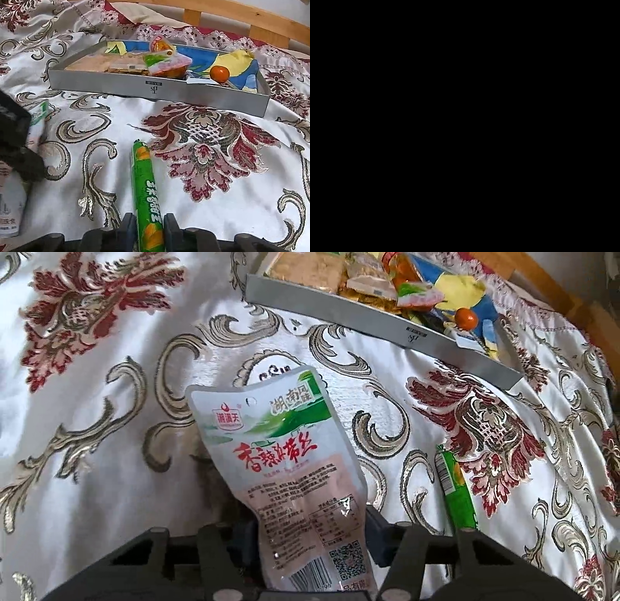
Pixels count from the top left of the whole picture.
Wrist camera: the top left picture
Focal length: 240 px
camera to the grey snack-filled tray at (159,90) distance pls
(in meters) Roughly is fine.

0.34

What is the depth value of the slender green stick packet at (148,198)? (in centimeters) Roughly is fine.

14

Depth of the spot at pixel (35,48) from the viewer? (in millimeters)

415

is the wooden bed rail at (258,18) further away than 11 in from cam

yes

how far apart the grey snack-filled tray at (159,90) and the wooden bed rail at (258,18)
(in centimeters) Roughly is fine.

44

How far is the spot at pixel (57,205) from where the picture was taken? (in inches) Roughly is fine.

6

